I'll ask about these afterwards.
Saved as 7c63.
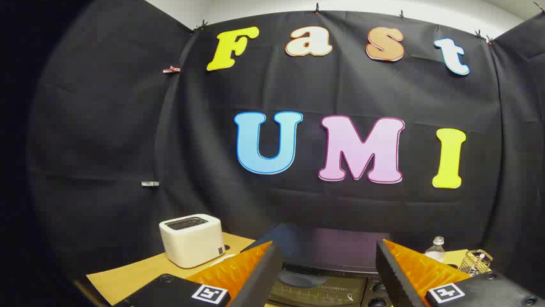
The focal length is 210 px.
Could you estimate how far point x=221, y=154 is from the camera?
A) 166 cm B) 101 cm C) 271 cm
B
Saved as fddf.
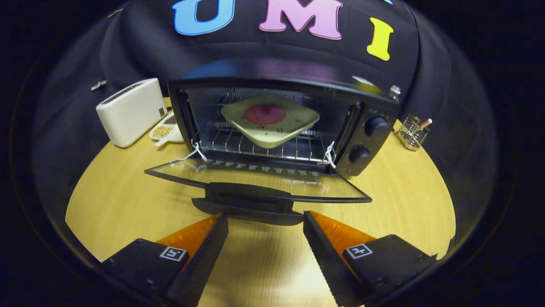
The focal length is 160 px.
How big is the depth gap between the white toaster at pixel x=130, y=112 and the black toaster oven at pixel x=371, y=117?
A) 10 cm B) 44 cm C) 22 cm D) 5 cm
A
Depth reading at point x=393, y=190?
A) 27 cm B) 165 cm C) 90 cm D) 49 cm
A
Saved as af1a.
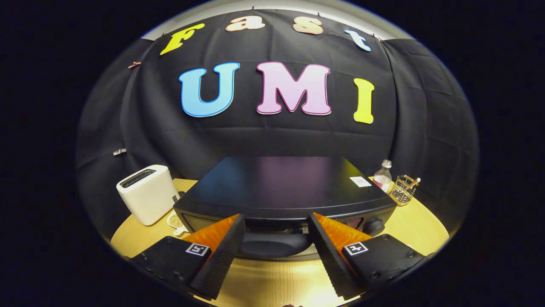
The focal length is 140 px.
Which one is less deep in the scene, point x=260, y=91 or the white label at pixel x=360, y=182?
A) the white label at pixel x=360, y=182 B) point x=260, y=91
A
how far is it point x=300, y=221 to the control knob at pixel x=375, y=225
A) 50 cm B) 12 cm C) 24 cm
B
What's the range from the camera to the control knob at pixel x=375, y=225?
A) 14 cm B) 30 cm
A
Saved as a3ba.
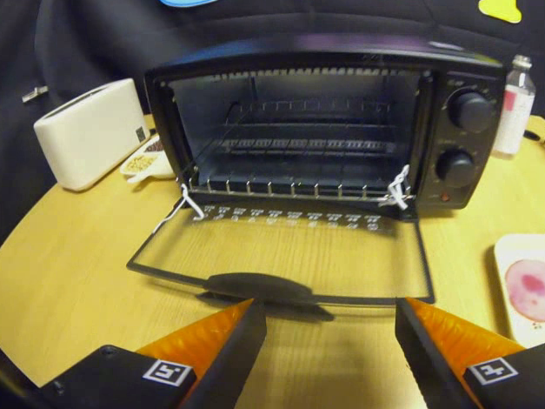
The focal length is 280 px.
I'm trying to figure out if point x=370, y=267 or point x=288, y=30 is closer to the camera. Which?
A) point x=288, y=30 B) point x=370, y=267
B
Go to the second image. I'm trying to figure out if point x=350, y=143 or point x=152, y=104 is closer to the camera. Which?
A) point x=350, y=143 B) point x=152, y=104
A
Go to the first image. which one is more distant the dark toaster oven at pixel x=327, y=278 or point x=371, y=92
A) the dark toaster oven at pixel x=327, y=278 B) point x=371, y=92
B
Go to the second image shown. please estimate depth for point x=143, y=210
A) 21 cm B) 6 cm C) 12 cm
A
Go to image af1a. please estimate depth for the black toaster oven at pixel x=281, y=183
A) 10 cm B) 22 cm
B
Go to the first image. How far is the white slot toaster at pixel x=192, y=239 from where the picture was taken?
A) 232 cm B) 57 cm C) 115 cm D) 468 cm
B
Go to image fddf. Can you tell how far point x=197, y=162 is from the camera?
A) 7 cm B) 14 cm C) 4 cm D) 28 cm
D
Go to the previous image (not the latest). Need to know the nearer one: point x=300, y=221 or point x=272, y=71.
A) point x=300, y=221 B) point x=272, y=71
A
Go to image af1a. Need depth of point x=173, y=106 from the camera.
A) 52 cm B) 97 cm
A
